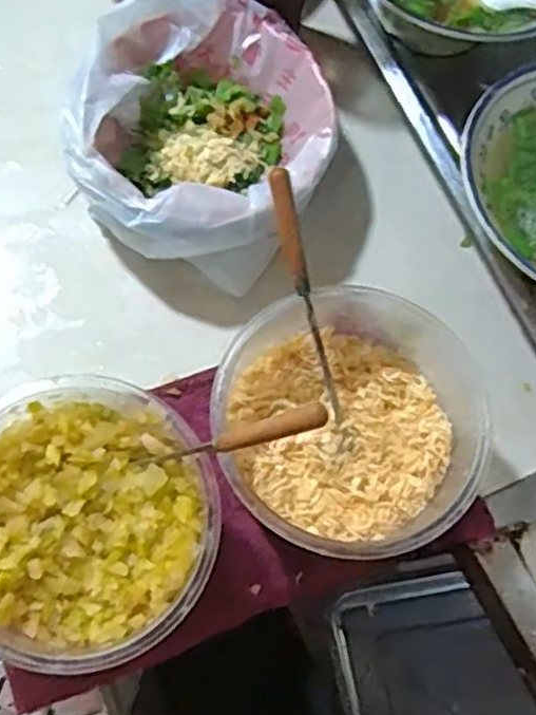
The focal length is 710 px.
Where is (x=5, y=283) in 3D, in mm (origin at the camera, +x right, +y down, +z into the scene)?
(-200, -56, 520)

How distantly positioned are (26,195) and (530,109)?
0.38 metres

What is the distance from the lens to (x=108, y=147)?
531 mm

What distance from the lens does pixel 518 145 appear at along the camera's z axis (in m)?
0.53

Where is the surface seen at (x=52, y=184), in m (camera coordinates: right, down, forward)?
(-0.171, -0.135, 0.546)

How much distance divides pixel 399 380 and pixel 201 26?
0.966ft

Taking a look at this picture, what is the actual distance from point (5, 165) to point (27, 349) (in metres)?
0.15

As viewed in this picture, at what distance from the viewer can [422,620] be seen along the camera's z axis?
2.861 feet

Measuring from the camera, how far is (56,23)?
1.958 ft

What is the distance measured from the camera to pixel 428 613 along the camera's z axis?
0.87 metres

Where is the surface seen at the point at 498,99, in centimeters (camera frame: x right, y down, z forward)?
(15.9, -18.1, 53.3)

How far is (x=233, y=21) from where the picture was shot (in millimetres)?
539

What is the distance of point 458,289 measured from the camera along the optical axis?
0.55 metres

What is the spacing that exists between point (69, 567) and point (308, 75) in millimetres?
383

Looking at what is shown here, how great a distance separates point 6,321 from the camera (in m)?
0.51

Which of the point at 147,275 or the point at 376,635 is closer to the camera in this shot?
the point at 147,275

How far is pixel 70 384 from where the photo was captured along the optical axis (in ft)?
1.35

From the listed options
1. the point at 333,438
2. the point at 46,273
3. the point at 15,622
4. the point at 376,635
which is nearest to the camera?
the point at 15,622

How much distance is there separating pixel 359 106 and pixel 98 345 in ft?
0.97

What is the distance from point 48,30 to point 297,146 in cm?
24.9

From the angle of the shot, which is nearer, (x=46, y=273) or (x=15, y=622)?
(x=15, y=622)

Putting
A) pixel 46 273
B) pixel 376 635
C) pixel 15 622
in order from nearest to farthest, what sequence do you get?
1. pixel 15 622
2. pixel 46 273
3. pixel 376 635

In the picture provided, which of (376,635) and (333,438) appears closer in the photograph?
(333,438)
